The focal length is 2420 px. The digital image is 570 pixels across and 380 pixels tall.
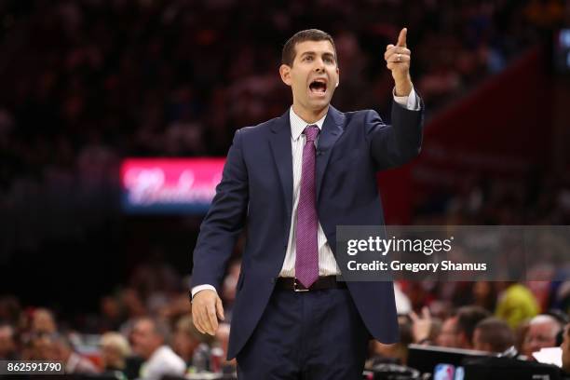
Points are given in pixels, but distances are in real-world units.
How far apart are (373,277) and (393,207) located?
19.2 meters

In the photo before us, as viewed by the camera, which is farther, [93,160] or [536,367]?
[93,160]

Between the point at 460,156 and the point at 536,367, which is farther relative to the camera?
the point at 460,156

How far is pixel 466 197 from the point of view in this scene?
94.6 feet

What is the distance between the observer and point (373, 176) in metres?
8.47

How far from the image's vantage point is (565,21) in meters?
31.2

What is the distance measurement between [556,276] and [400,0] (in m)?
21.7

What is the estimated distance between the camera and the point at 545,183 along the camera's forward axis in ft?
94.2

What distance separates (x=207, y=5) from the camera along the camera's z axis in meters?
35.7

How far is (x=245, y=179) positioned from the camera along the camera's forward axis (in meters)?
8.66

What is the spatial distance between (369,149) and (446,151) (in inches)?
823

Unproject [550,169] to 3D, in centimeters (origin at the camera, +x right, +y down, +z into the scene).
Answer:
(347, -26, 3161)

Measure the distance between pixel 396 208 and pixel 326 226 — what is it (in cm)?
1922

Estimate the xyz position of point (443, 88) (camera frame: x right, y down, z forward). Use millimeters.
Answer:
(1994, -1269, 30375)

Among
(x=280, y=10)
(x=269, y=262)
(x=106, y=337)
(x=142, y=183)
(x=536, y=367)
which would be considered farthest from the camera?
(x=280, y=10)

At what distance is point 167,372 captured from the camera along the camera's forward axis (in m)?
16.2

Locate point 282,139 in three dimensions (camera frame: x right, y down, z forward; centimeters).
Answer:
(-1, -18, 866)

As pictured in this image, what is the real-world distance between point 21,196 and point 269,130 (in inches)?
776

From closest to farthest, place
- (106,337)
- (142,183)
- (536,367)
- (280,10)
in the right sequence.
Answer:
(536,367) → (106,337) → (142,183) → (280,10)

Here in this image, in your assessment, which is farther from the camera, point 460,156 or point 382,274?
point 460,156

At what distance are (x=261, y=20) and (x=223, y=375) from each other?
2143 centimetres

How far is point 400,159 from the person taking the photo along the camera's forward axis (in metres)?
8.20

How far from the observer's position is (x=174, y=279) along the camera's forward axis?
28.5 metres
